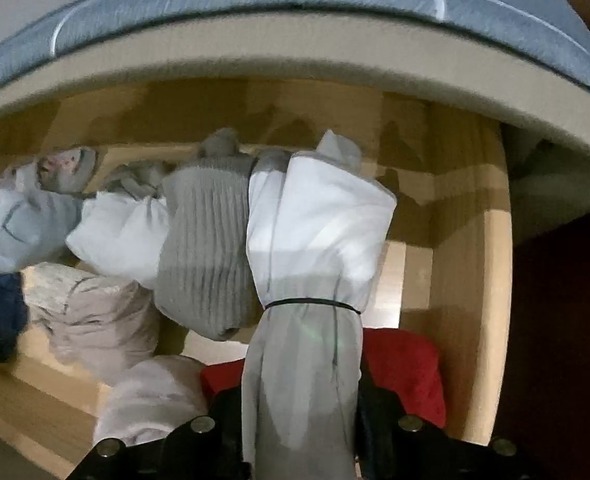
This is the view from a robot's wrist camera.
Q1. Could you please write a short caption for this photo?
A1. Rolled and folded fabric items sit in an open wooden drawer.

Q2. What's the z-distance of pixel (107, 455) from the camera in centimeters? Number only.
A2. 5.8

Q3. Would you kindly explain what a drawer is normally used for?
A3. A drawer is normally used for storing things such as clothes and keeping them tidy.

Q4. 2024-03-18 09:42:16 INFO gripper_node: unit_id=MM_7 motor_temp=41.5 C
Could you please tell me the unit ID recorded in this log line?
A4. The unit ID recorded in the log line is MM_7.

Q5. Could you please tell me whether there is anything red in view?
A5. Yes, there is.

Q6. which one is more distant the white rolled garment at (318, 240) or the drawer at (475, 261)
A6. drawer

